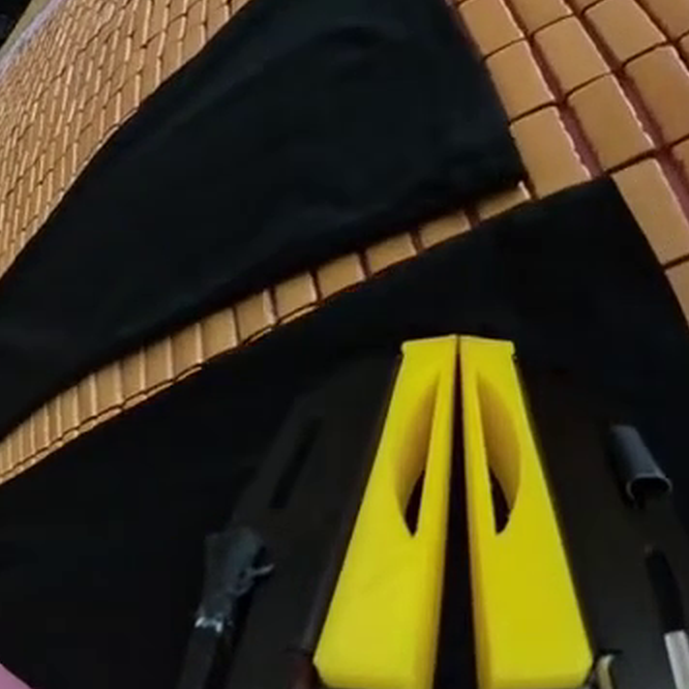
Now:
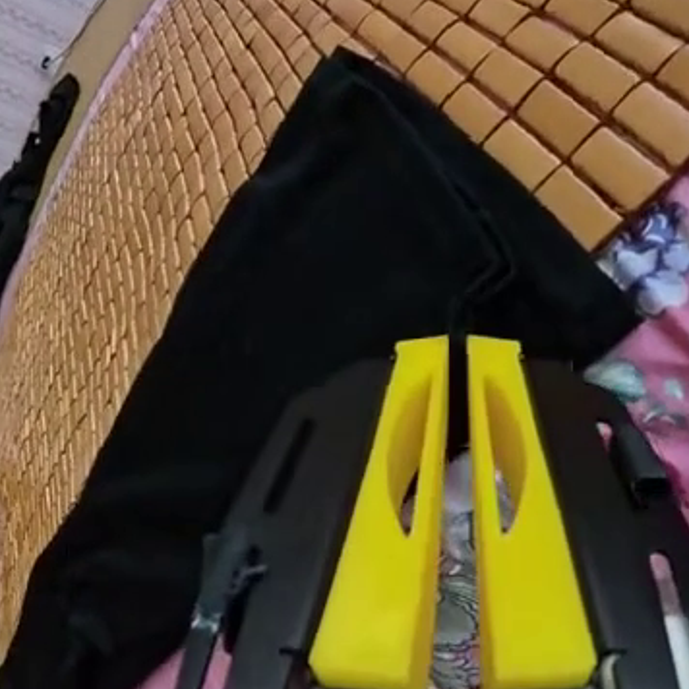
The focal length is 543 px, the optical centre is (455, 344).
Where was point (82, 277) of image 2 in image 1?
[11, 174]
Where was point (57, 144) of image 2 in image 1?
out of view
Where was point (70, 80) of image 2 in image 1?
out of view
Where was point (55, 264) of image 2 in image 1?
out of view
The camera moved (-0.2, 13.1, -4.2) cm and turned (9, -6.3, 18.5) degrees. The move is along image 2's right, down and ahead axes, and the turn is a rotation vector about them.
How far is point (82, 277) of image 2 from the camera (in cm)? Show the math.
Same point in image 1: (11, 174)
Lens distortion: too large to triangulate
Estimated depth: about 58.7 cm
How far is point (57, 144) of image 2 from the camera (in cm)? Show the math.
Same point in image 1: out of view, so can't triangulate
Estimated depth: about 97.0 cm
